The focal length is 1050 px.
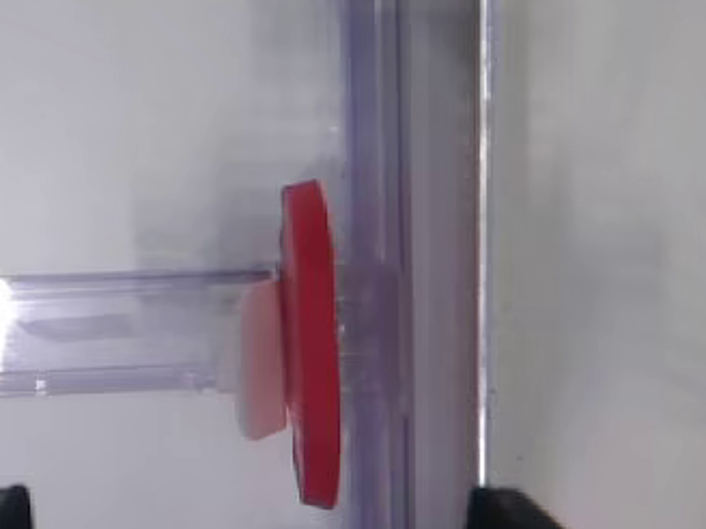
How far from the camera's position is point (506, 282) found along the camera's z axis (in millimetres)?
311

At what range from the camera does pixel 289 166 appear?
29.8 centimetres

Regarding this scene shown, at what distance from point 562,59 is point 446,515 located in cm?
13.6

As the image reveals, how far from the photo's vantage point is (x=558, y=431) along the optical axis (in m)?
0.321

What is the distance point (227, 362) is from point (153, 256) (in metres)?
0.037

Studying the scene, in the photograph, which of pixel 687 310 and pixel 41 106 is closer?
pixel 41 106

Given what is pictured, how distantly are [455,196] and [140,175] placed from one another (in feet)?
0.293

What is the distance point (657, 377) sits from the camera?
32.2 centimetres

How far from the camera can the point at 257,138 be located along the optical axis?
11.64 inches

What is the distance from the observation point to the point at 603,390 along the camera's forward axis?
32.0cm

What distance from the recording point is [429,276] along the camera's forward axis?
30.7cm

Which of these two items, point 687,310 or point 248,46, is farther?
point 687,310

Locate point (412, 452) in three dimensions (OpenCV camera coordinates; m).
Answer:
(0.017, 0.056, 0.315)

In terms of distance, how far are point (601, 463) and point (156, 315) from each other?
0.140 meters

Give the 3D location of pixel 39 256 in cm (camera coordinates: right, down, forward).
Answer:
(-8.9, -0.2, 29.2)

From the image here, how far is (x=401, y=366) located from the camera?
31.0cm

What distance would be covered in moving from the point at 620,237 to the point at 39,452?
0.179 m

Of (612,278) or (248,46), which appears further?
(612,278)

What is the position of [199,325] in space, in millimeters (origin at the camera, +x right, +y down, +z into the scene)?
(-44, 18, 301)

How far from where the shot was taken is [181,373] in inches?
11.92
